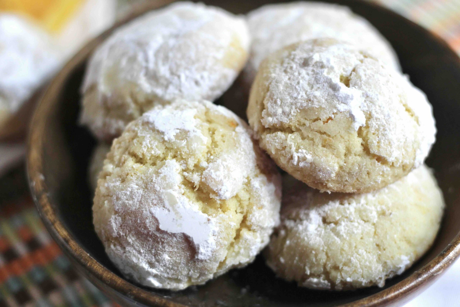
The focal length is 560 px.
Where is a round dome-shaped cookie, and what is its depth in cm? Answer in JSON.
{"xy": [185, 195], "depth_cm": 13.5}
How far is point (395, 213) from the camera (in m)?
0.143
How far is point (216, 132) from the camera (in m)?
0.141
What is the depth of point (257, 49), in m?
0.172
